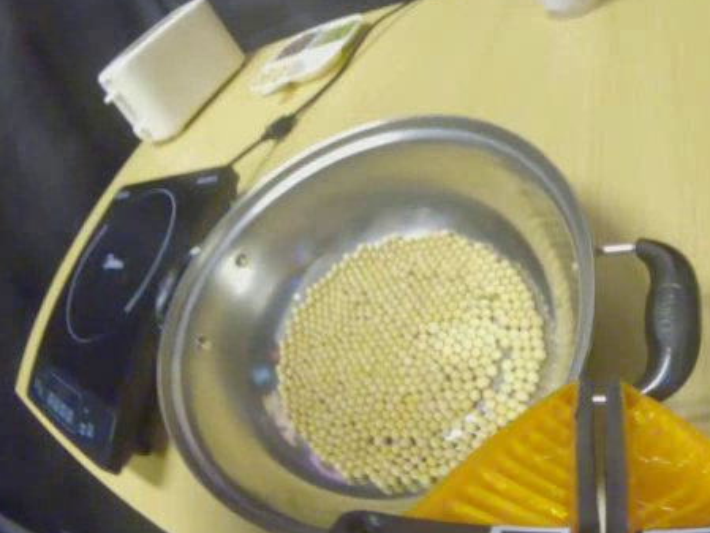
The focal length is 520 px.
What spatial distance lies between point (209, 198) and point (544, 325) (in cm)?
33.9

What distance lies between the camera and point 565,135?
1.143 ft

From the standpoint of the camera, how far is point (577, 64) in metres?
0.39

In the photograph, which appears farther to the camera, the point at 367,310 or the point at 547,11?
the point at 547,11

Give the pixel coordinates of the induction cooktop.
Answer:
(113, 312)

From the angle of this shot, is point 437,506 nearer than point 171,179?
Yes

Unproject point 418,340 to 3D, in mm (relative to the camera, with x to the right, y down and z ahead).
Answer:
(37, 52, 317)

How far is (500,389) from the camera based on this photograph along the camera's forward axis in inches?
10.43

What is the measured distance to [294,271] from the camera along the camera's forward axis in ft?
1.26

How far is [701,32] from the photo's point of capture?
0.33 meters

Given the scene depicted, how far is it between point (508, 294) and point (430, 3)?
1.793ft

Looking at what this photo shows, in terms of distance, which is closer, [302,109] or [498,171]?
[498,171]

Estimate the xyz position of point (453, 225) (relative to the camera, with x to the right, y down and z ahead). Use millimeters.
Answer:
(66, -31, 337)

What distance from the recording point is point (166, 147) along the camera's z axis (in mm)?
796

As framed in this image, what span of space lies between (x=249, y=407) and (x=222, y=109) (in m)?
0.57

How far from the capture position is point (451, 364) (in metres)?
0.29

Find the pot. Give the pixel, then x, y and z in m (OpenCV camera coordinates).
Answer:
[381,320], at (0.016, 0.040, 0.340)

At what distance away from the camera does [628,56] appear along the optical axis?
0.36 metres

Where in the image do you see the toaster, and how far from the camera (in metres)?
(169, 67), 0.726 metres

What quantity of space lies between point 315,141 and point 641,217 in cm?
36.5
